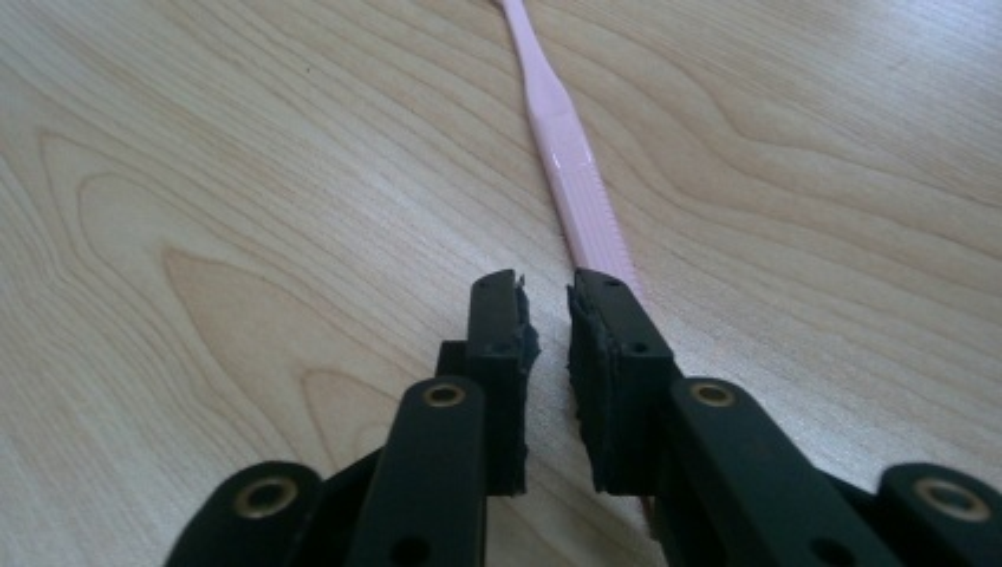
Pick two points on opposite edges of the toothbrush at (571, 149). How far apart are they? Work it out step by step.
Physical span ≈ 1.2 cm
Edges: (544, 160), (586, 144)
Span in pixels = √((586 - 544)² + (160 - 144)²) = 45 px
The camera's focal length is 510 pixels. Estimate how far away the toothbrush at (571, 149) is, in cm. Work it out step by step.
Depth = focal length × physical span / span in pixels = 510 × 1.2 / 45 = 13.6 cm
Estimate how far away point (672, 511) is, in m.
0.071
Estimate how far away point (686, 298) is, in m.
0.122
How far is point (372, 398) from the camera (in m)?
0.120
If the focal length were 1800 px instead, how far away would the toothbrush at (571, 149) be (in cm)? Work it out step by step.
Depth = focal length × physical span / span in pixels = 1800 × 1.2 / 45 = 48.0 cm
